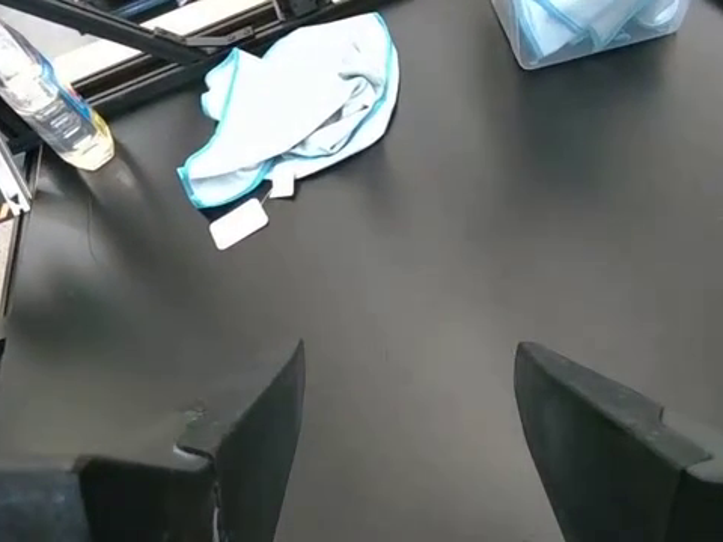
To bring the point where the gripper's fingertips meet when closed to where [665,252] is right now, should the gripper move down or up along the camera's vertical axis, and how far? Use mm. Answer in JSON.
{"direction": "up", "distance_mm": 32}

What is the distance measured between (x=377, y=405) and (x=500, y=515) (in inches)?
3.89

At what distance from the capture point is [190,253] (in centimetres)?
43.9

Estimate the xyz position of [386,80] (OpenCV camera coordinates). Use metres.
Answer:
(0.024, -0.185, 0.472)

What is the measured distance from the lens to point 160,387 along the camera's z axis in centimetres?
37.3

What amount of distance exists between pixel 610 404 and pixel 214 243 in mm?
405

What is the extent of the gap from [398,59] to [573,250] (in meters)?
0.29

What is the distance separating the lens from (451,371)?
0.33 meters

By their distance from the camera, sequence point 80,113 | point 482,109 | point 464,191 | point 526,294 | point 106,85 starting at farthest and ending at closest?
point 106,85 → point 80,113 → point 482,109 → point 464,191 → point 526,294

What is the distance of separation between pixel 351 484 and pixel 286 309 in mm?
141

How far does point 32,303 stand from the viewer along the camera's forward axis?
1.494 feet

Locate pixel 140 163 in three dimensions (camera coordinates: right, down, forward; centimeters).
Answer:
(-23.9, -11.7, 52.7)

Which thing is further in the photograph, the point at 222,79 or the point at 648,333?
the point at 222,79

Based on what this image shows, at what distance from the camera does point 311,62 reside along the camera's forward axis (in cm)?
49.3

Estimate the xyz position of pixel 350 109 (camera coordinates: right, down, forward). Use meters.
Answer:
(-0.010, -0.148, 0.444)

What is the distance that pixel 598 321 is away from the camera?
31.9 centimetres

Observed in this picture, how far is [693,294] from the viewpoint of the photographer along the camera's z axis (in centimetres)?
31.3

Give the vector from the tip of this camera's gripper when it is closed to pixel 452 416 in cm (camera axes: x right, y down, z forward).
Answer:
(4.7, 7.4, 20.1)

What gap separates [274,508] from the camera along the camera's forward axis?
84 mm

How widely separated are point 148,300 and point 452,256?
262 millimetres

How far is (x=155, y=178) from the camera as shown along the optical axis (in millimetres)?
507

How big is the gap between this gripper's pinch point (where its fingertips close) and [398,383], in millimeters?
228

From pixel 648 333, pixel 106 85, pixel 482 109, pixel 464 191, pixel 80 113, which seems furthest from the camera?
pixel 106 85

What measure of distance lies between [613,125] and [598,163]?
0.04 m

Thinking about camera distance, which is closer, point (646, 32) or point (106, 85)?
point (646, 32)

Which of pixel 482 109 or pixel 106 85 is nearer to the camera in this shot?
pixel 482 109

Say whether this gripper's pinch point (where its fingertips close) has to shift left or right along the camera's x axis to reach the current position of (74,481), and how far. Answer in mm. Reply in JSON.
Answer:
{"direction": "left", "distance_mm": 32}
